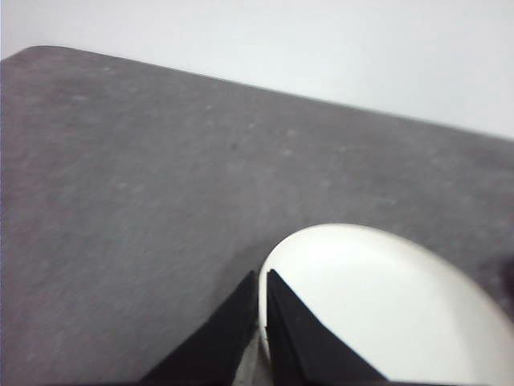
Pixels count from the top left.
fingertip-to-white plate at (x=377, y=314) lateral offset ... Right: 3.6 in
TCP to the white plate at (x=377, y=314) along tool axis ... 5.4 in
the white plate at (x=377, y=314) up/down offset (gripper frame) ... Down: 4.9 in
